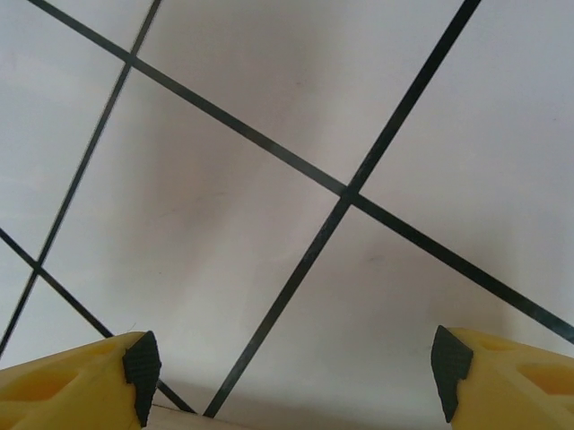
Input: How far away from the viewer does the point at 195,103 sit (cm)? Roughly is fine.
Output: 13 cm or so.
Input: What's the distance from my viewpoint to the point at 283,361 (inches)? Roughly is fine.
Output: Close to 5 in.
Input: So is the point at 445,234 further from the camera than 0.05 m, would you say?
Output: Yes.
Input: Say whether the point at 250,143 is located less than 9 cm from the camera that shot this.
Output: No.
